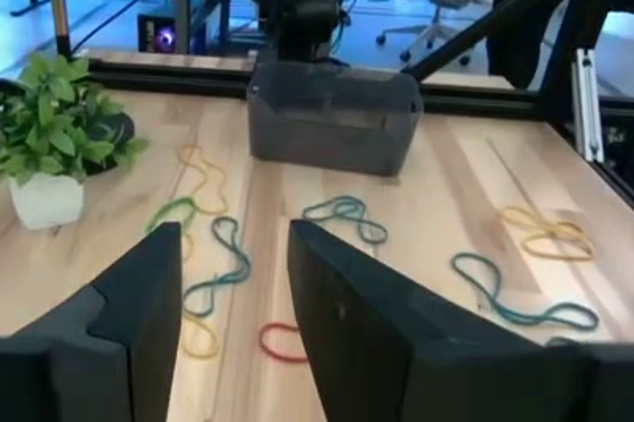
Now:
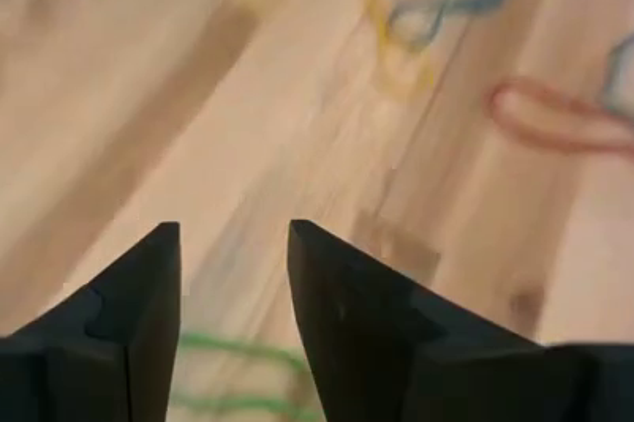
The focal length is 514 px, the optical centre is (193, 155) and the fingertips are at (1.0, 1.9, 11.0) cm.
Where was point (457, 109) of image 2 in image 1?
[241, 355]
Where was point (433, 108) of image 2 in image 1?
[225, 359]
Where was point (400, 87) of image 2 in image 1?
[199, 350]
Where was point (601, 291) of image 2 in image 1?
out of view
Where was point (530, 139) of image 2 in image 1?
[288, 360]
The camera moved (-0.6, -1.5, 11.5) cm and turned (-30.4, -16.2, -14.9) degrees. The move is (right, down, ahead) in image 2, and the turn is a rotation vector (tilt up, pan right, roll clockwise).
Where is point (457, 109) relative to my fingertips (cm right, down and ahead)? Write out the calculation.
In image 1: (241, 355)
Lens distortion: small
With the camera's turn undone = (241, 355) rotated by (30.4, 16.2, 14.9) degrees = (371, 102)
Parallax in x = 371 - 457 = -86 px
Pixels from centre = 371 - 193 = 178 px
Depth = (focal length * move right - pixels from centre * move ahead) / parallax = (514 * (-0.6) - 178 * 11.5) / (-86) = (-308.4 - 2047) / (-86) = -2355.4 / (-86) = 27.4 cm
Right of the camera = (x - centre x) * depth / focal length = (457 - 193) * 27.4 / 514 = 14.1 cm
Down from the camera = (y - centre y) * depth / focal length = (109 - 155) * 27.4 / 514 = -2.5 cm
From the fingertips = (right, down, depth) - fingertips = (14.1, -2.5, 27.4) - (1.0, 1.9, 11.0) = (13.1, -4.4, 16.4) cm
Between the fingers? no
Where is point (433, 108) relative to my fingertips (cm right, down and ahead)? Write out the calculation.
In image 1: (225, 359)
Lens distortion: small
With the camera's turn undone = (225, 359) rotated by (30.4, 16.2, 14.9) degrees = (354, 101)
Parallax in x = 354 - 433 = -79 px
Pixels from centre = 354 - 193 = 161 px
Depth = (focal length * move right - pixels from centre * move ahead) / parallax = (514 * (-0.6) - 161 * 11.5) / (-79) = (-308.4 - 1851.5) / (-79) = -2159.9 / (-79) = 27.3 cm
Right of the camera ≈ 12.9 cm
Down from the camera ≈ -2.5 cm
From the fingertips = (right, down, depth) - fingertips = (12.9, -2.5, 27.3) - (1.0, 1.9, 11.0) = (11.9, -4.4, 16.3) cm
Between the fingers? no
